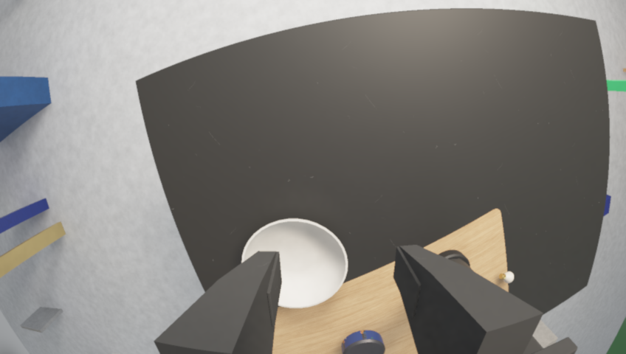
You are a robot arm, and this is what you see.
Let me know the depth of point x=111, y=281. (Unit: cm) Tell me briefly.
149.8 cm.
Let me know the depth of point x=21, y=83. (Unit: cm) Tell me briefly.
92.3 cm.
Let me know the depth of the bowl at x=303, y=260. (Unit: cm) Tell me briefly.
44.0 cm.
Let me know the depth of the bulb at x=507, y=276. (Unit: cm) Tell me briefly.
45.1 cm.
Let me know the depth of the can at x=363, y=343. (Unit: cm) Tell me briefly.
45.2 cm.
